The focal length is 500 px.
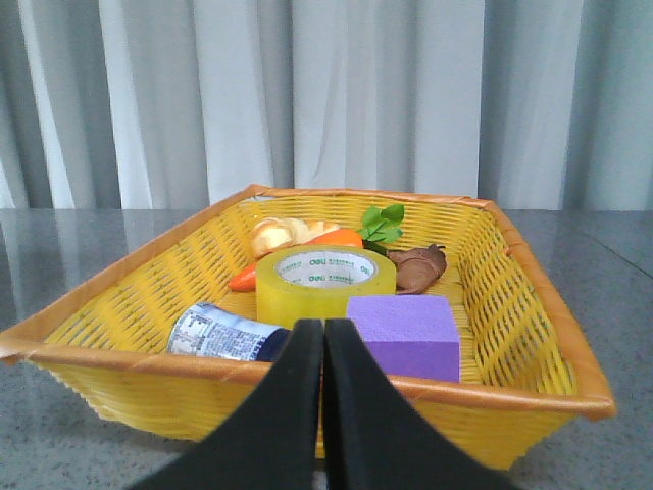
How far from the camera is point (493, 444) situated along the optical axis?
0.804ft

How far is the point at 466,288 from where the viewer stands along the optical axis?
458 millimetres

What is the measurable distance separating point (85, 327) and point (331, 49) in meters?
0.513

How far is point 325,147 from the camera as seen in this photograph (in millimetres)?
735

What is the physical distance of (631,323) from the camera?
0.421 metres

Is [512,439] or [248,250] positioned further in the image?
[248,250]

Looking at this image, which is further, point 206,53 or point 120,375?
point 206,53

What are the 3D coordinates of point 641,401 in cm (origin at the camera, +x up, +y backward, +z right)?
(-10.7, -32.3, 20.3)

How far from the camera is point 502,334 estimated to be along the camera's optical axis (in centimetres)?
33.8

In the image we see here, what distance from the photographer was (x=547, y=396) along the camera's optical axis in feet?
0.703

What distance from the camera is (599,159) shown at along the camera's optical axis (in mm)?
755

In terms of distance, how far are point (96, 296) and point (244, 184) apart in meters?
0.462

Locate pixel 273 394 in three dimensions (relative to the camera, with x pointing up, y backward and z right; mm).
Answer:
(-26, -80, -8)

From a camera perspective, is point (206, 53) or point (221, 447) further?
point (206, 53)

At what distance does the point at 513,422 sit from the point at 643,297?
0.319 metres

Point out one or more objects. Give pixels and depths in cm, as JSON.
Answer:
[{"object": "purple block", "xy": [403, 332], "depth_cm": 26.4}, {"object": "silvery-blue can", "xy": [225, 336], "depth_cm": 29.0}]

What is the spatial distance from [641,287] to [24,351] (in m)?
0.513

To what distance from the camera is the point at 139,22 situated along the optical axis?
703 mm
